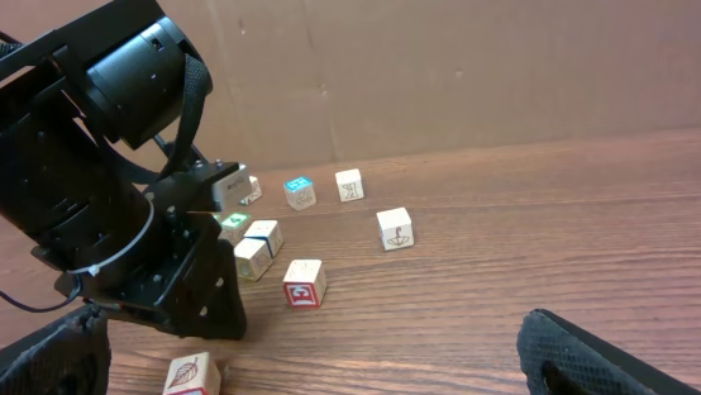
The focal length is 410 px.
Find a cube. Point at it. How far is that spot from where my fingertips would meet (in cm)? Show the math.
Where the fingertips would meet: pixel (323, 329), depth ≈ 9.5 cm
Cube: pixel (194, 376), depth ≈ 28.8 cm
Ahead = object depth − fingertip depth = 28.8 − 9.5 = 19.3 cm
Right of the fingertips ≈ -9.1 cm
Down from the fingertips ≈ 10.5 cm
Straight-line distance = √(ahead² + right² + down²) = √(19.3² + (-9.1)² + 10.5²) = 23.8 cm
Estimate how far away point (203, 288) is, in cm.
25.0
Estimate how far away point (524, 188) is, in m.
0.48
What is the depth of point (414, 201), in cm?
49.7
